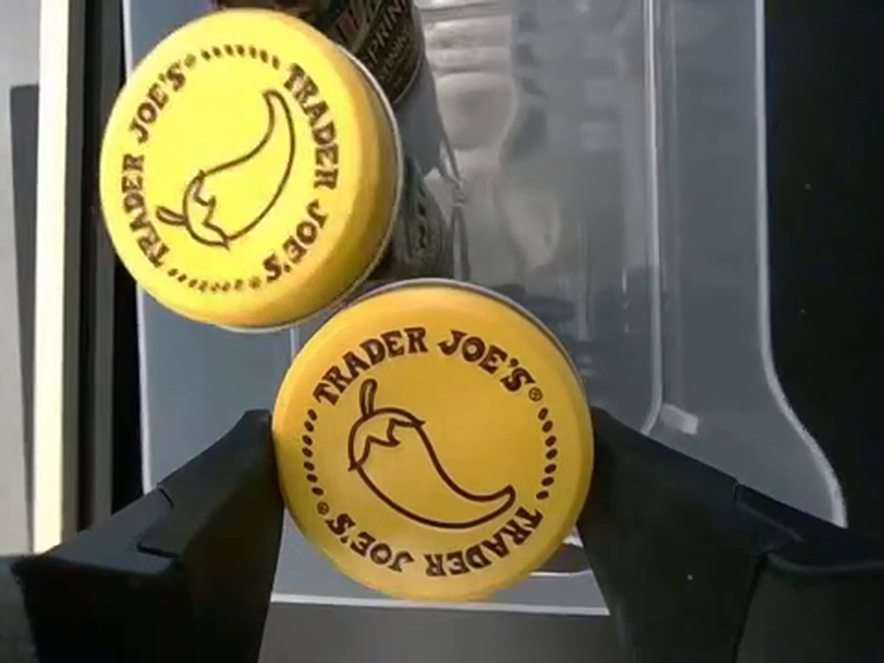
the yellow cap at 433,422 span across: 4.5 centimetres
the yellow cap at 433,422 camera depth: 8.2 centimetres
